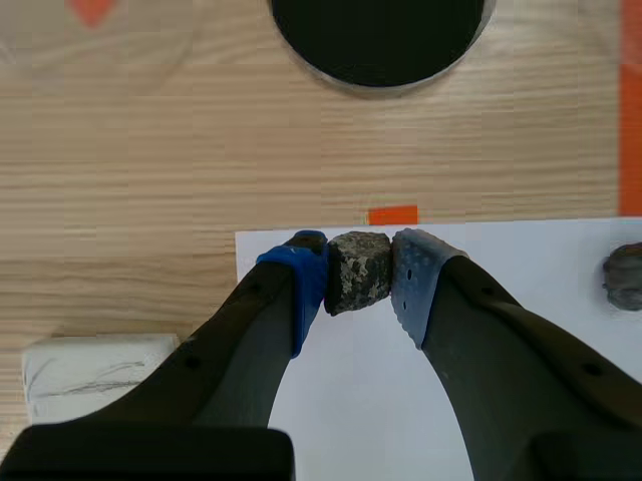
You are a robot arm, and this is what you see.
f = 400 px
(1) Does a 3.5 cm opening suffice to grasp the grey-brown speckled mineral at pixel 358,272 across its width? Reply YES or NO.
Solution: YES
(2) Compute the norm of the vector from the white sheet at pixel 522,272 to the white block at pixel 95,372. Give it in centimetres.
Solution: 17.5 cm
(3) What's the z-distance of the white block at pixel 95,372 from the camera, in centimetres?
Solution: 15.4 cm
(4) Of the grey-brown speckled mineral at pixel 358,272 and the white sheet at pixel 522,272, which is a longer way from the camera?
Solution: the white sheet
